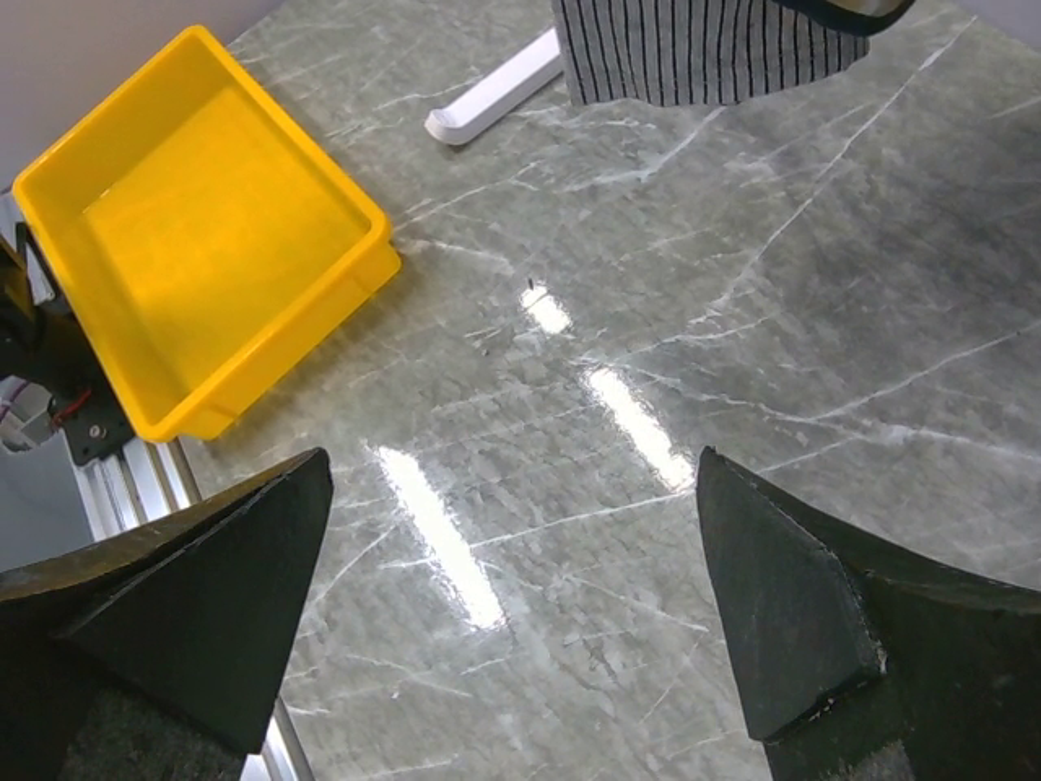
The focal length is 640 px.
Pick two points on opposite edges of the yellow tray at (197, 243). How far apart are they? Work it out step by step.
Real span: about 24.9 cm
Opposite edges: (86, 336), (307, 134)
Span in the image = sqrt((307 - 86)^2 + (336 - 134)^2) = 299 px
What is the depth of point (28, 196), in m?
0.61
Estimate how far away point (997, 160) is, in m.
0.44
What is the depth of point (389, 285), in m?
0.53
